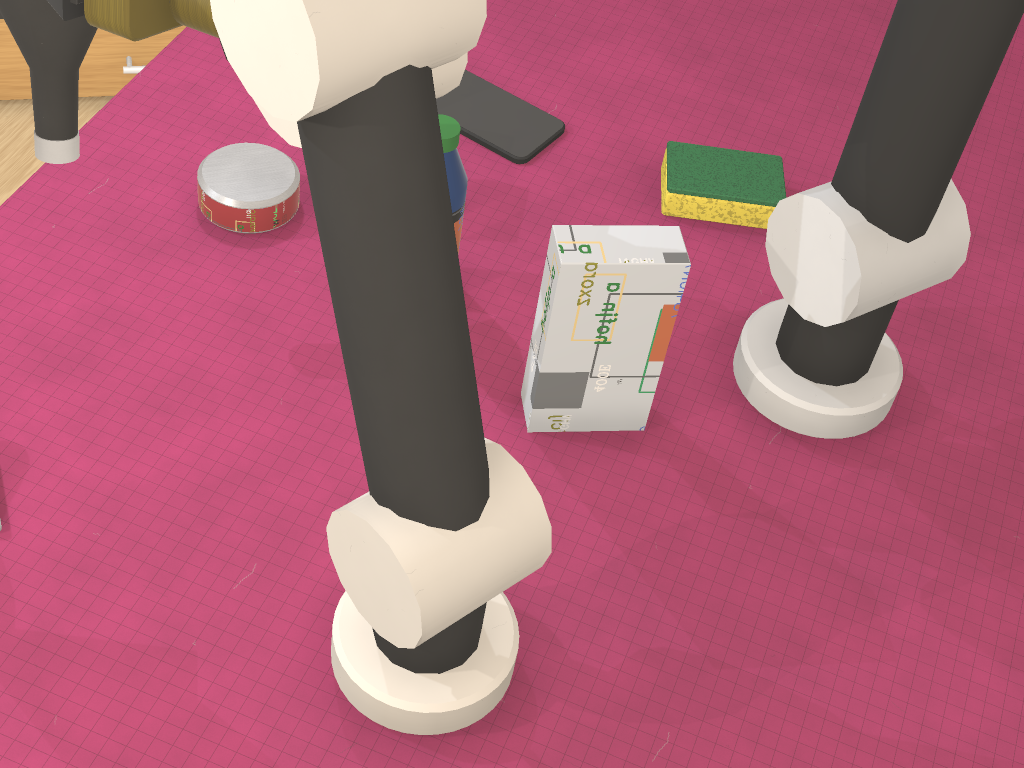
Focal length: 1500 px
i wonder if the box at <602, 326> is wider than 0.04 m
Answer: Yep
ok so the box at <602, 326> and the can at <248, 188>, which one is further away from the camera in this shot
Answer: The can
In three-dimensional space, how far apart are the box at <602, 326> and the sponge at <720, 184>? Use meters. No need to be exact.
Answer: 0.3 m
